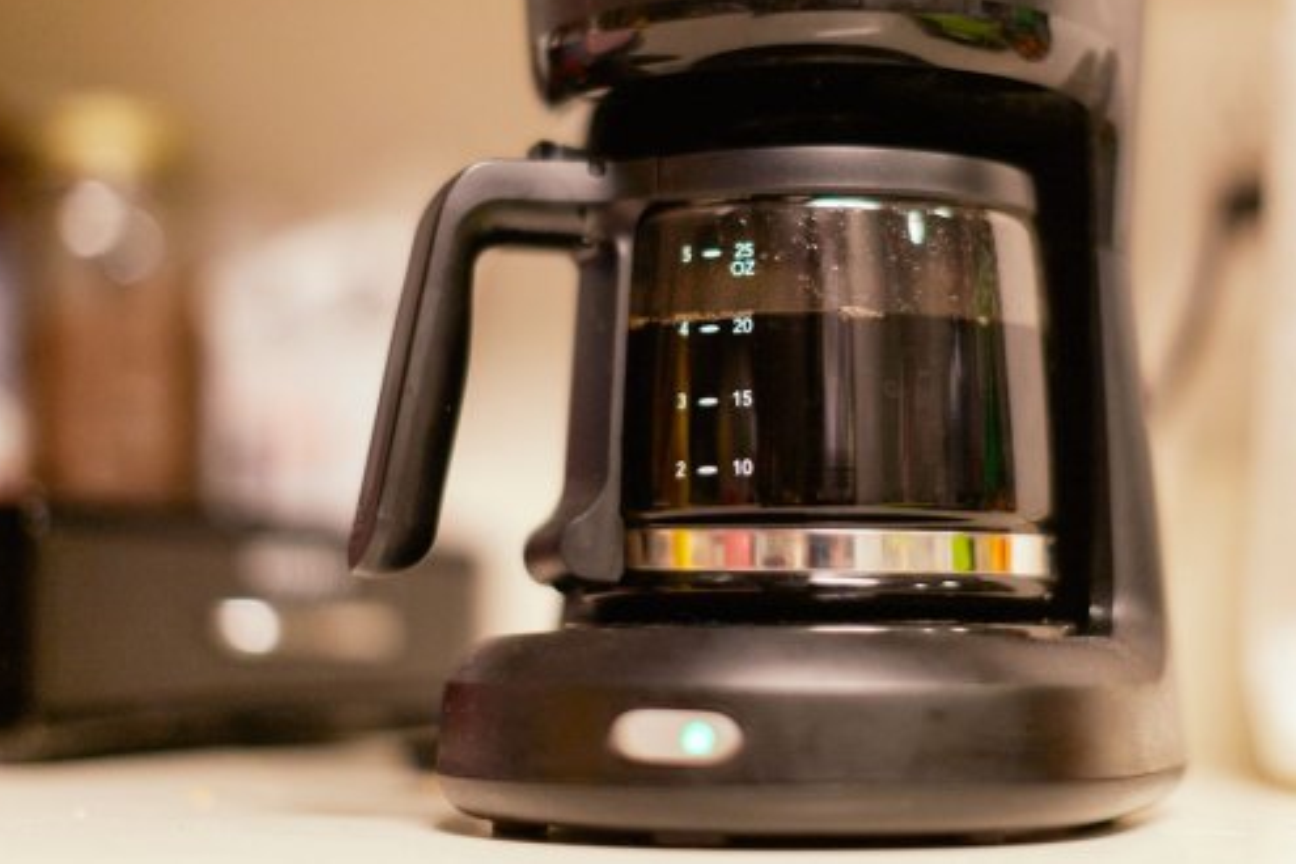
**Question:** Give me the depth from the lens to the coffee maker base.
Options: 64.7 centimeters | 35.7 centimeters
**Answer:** 64.7 centimeters

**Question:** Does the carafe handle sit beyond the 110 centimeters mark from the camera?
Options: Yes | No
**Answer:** No

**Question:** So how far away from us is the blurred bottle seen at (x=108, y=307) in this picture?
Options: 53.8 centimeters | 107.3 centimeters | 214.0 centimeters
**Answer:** 107.3 centimeters

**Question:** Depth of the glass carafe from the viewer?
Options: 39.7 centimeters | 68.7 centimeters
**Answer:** 68.7 centimeters

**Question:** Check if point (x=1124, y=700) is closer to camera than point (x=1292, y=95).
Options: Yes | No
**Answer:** Yes

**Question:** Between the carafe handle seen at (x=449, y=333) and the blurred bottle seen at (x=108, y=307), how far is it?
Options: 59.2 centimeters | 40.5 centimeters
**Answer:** 40.5 centimeters

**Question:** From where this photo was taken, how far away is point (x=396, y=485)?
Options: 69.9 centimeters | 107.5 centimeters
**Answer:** 69.9 centimeters

